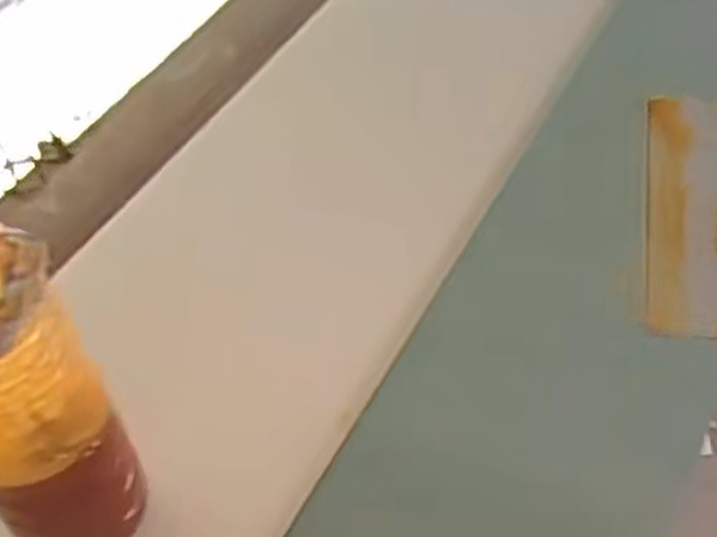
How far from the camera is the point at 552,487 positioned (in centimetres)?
61.8

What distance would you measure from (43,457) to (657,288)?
35.4cm

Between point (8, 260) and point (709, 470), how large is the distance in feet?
4.650

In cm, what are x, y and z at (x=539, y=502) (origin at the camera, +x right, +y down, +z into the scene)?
(12.9, 16.7, 60.4)

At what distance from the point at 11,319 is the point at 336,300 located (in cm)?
85.0

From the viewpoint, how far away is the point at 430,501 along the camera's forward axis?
23.21 inches

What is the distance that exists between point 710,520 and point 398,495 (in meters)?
1.102

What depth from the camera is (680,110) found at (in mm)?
499

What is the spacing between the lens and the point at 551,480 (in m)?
0.627

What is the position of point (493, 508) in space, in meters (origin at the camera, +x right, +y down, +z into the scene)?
(0.095, 0.169, 0.597)

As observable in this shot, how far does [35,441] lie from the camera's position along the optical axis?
0.485m

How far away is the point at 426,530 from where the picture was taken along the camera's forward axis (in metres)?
0.575

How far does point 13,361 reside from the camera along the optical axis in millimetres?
442

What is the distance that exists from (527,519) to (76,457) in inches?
11.59

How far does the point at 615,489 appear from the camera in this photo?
61.2 centimetres

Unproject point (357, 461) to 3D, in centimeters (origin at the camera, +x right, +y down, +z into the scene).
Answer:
(0.0, 13.2, 59.7)

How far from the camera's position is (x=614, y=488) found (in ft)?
2.013

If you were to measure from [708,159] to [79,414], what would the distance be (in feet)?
1.274
